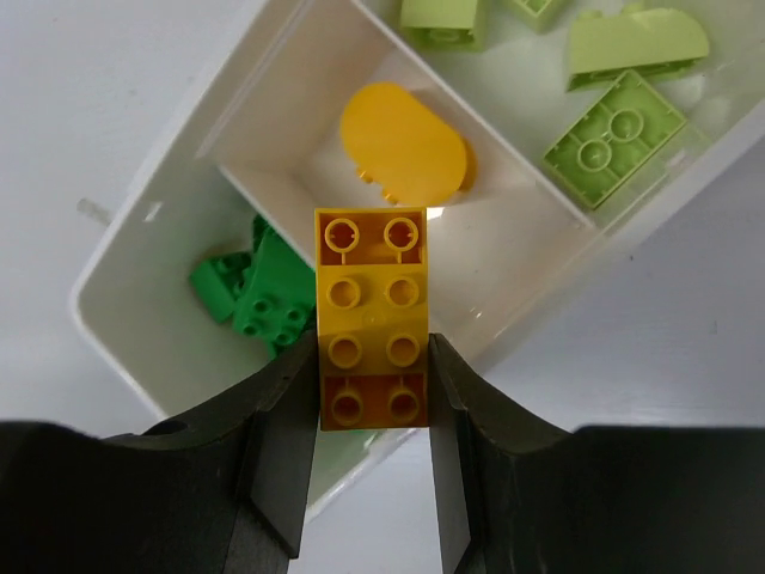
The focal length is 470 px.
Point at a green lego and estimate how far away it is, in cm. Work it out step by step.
Location: (630, 122)
Edge pixels: (586, 113), (639, 167)
Size in pixels = √((639 − 586)² + (167 − 113)²) = 76 px
Real size ≈ 3.1 cm
Distance from the camera = focal length × real size ÷ size in pixels = 470 × 3.1 ÷ 76 = 19.2 cm
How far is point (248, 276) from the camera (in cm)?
22.8
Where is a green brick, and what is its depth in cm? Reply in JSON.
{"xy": [436, 24], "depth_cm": 19.2}
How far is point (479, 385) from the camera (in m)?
0.100
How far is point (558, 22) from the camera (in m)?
0.206
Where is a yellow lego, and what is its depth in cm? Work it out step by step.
Location: (371, 250)
Edge pixels: (370, 210), (374, 427)
Size in pixels = √((374 − 370)² + (427 − 210)²) = 217 px
Real size ≈ 6.3 cm
Distance from the camera = focal length × real size ÷ size in pixels = 470 × 6.3 ÷ 217 = 13.6 cm
